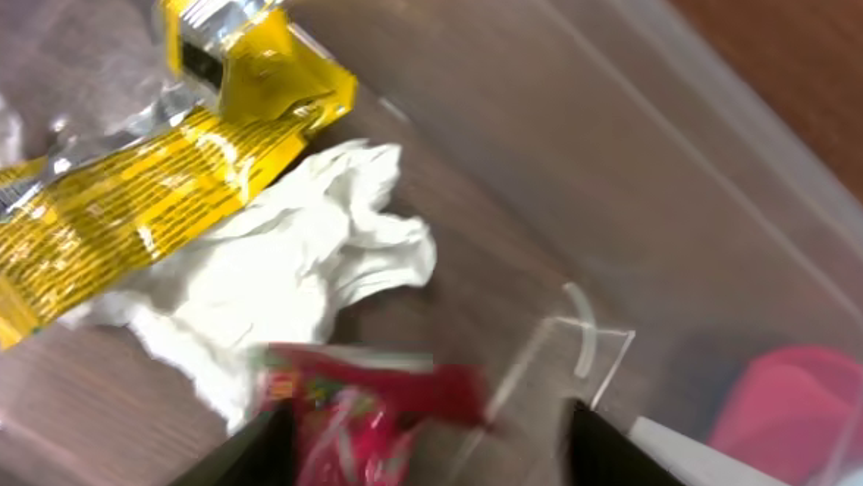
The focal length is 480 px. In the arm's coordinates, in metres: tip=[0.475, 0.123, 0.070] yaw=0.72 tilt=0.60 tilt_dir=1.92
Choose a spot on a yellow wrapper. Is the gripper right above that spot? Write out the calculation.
Yellow wrapper: pixel (125, 179)
Spot straight below the gripper: (376, 367)
Gap right in the image ≈ -0.072 m
Gap up in the image ≈ 0.054 m
Image right, in the arm's axes = (cos(yaw), sin(yaw)) = (cos(0.72), sin(0.72)) = (0.752, 0.659)
Image up, in the arm's axes = (-sin(yaw), cos(yaw)) = (-0.659, 0.752)
Move = gap right × image right + gap up × image up = -0.072 × (0.752, 0.659) + 0.054 × (-0.659, 0.752) = (-0.090, -0.007) m
Goal = tip + move = (0.475, 0.123) + (-0.090, -0.007) = (0.385, 0.116) m
Distance to move = √((-0.090)² + (-0.007)²) = 0.090 m
Lined up (within 0.02 m)? 0.090 ≥ 0.02, so no
